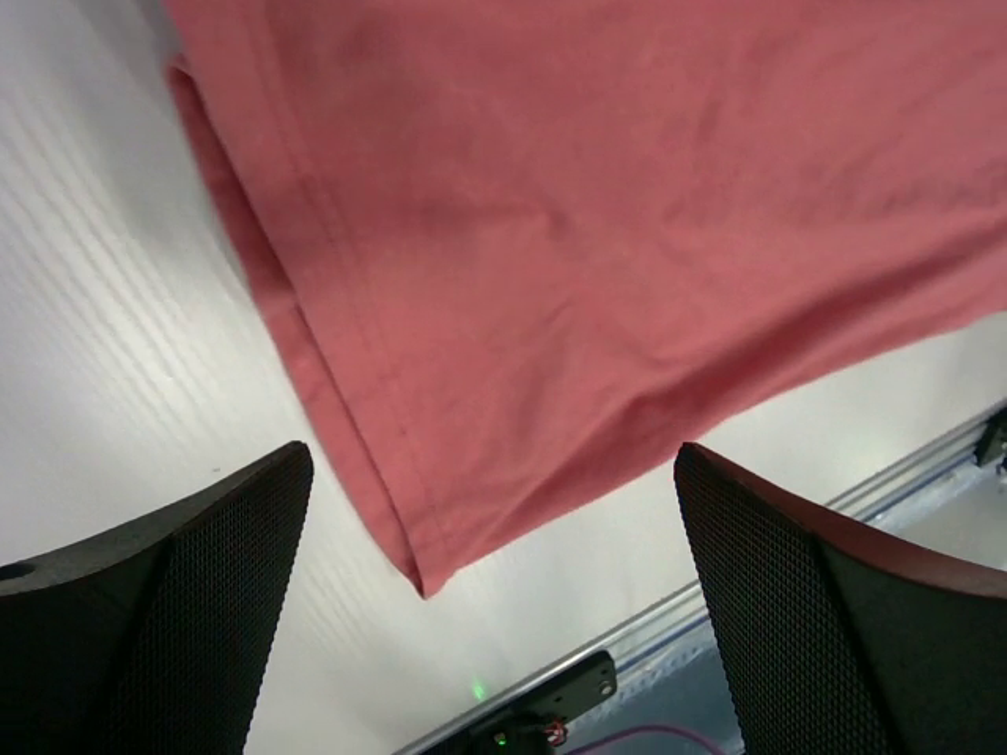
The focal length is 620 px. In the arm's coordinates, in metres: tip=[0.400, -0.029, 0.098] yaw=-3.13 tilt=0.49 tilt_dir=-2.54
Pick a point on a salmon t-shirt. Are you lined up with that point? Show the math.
Salmon t-shirt: pixel (546, 235)
Where the gripper would land: (395, 309)
Error right in the picture ≈ 0.058 m
Error up in the picture ≈ 0.017 m
Picture right, in the arm's axes = (cos(yaw), sin(yaw)) = (cos(-3.13), sin(-3.13)) = (-1.000, -0.012)
Picture up, in the arm's axes = (-sin(yaw), cos(yaw)) = (0.012, -1.000)
Move = error right × picture right + error up × picture up = 0.058 × (-1.000, -0.012) + 0.017 × (0.012, -1.000) = (-0.058, -0.018) m
New position = tip + move = (0.400, -0.029) + (-0.058, -0.018) = (0.342, -0.047) m
Length of the move = √((-0.058)² + (-0.018)²) = 0.061 m
Lined up (within 0.02 m)? 0.061 ≥ 0.02, so no
